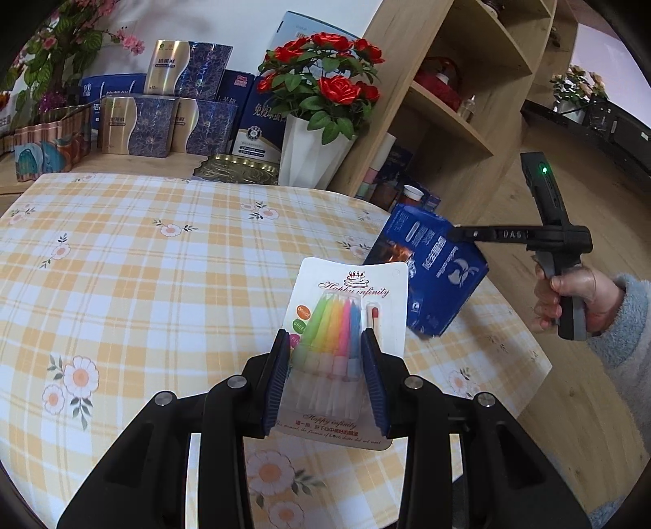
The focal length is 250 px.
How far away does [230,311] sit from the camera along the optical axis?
243 mm

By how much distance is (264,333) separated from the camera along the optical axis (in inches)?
9.47

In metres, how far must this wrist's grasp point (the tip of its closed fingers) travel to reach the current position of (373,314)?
0.038

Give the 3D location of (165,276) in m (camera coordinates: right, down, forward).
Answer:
(-0.174, 0.007, 0.237)

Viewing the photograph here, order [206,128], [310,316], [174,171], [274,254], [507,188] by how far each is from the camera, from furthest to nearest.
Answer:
[507,188] → [206,128] → [174,171] → [274,254] → [310,316]

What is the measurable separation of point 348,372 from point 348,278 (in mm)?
66

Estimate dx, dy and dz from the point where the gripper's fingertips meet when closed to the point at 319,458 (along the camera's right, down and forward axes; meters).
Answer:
(-0.004, 0.118, 0.032)

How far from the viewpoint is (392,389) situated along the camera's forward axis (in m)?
0.079

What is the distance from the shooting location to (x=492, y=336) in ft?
1.355

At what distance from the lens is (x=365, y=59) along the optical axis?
15.72 inches

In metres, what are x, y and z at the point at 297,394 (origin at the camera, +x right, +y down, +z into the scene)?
(-0.014, 0.064, 0.119)

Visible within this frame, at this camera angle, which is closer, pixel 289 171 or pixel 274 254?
pixel 274 254

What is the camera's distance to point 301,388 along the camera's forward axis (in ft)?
0.395

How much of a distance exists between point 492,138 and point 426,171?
1.037 ft

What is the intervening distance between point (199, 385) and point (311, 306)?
0.392 ft

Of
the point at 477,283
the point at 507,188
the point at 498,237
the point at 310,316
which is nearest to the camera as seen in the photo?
the point at 310,316

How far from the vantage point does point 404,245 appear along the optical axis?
1.050 feet

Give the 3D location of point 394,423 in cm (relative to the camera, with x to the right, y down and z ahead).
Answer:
(2.2, 4.8, 6.6)

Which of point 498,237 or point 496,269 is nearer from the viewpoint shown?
point 498,237

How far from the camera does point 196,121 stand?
523 mm

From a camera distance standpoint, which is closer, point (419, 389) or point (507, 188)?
point (419, 389)

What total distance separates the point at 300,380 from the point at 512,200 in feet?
2.974

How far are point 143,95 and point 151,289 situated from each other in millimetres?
566

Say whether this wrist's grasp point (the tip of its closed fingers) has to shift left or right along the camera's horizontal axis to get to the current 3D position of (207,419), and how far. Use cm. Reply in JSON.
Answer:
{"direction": "left", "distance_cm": 3.3}

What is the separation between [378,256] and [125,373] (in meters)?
0.327

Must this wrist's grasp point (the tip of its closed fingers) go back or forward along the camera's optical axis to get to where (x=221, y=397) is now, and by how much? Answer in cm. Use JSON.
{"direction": "back", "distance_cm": 6.3}

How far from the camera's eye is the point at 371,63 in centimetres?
41.2
